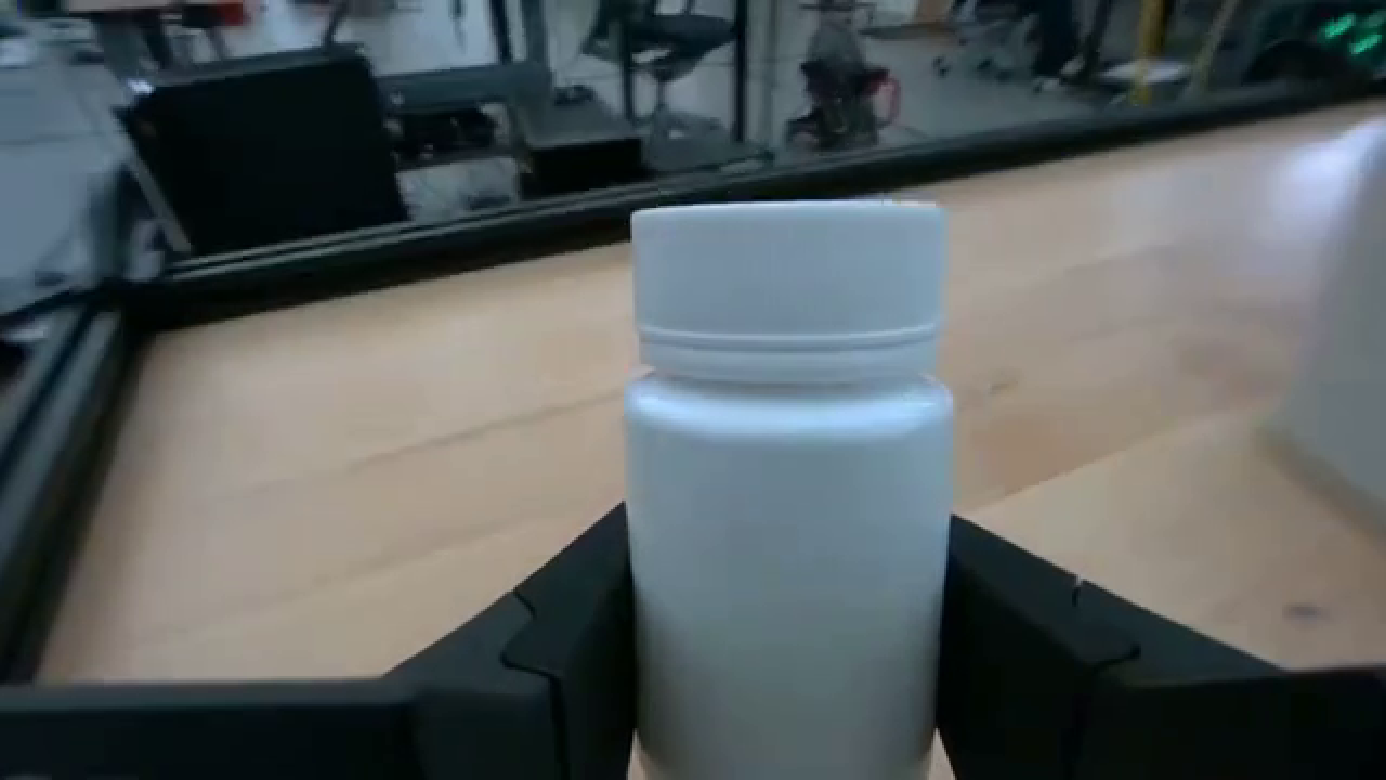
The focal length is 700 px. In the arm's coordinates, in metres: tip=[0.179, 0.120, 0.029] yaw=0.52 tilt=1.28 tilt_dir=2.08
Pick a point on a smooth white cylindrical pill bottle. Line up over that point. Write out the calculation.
Smooth white cylindrical pill bottle: at (789, 499)
Spot straight below the gripper: (741, 689)
Gap right in the image ≈ -0.001 m
Gap up in the image ≈ -0.025 m, ignoring height (the point only appears above the landing spot because of the viewpoint)
Image right, in the arm's axes = (cos(yaw), sin(yaw)) = (cos(0.52), sin(0.52)) = (0.868, 0.497)
Image up, in the arm's axes = (-sin(yaw), cos(yaw)) = (-0.497, 0.868)
Move = gap right · image right + gap up · image up = -0.001 · (0.868, 0.497) + (-0.025) · (-0.497, 0.868) = (0.012, -0.022) m
New position = tip + move = (0.179, 0.120) + (0.012, -0.022) = (0.191, 0.098) m
Distance to move = √(0.012² + (-0.022)²) = 0.025 m
Lined up before moving (within 0.02 m)? 0.025 ≥ 0.02, so no
